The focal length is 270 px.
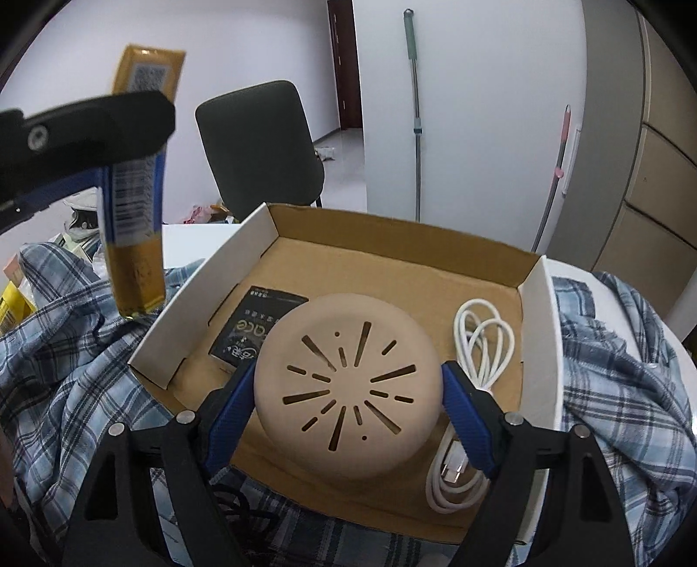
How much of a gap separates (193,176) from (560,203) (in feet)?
7.336

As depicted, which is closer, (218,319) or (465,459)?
(465,459)

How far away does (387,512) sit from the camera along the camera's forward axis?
0.102m

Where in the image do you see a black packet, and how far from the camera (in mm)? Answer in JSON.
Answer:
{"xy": [252, 326], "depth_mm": 164}

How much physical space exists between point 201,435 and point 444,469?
0.379ft

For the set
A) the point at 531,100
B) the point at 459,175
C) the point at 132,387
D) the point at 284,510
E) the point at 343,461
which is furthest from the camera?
the point at 459,175

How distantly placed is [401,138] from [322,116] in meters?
2.610

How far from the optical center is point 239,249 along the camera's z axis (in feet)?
0.693

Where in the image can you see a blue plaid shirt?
[619, 383]

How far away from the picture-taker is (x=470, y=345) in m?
0.144

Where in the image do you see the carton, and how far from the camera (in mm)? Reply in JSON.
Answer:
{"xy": [134, 210], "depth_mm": 55}

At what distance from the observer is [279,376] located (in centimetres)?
9.8

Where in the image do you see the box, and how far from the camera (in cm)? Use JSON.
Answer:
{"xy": [392, 257], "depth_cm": 21.8}

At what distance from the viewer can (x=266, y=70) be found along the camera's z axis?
70.85 inches

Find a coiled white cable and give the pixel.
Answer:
[479,345]

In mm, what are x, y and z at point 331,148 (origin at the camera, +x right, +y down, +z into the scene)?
(-184, -1636, 2750)

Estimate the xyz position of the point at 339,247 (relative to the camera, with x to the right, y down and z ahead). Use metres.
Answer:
(-0.007, -0.038, 0.234)

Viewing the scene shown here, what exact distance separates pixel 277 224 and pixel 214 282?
84 mm

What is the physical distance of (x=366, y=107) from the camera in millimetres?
953

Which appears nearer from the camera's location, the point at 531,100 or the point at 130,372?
the point at 130,372

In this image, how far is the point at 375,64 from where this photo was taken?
790mm

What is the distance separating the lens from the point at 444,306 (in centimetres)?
18.4
